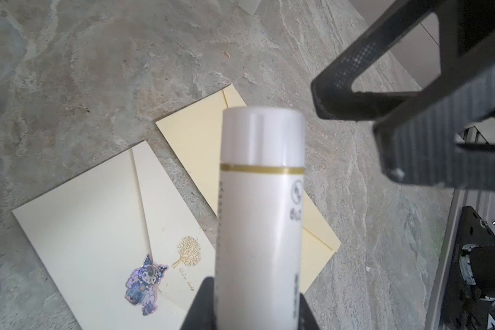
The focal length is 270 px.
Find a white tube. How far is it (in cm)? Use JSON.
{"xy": [264, 133], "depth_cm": 6.5}
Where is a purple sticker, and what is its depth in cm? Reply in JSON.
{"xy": [146, 276], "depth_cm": 22.4}
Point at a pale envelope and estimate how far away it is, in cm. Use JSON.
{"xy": [93, 240], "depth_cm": 21.6}
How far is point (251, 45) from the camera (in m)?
0.377
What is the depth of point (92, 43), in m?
0.275
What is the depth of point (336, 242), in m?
0.323
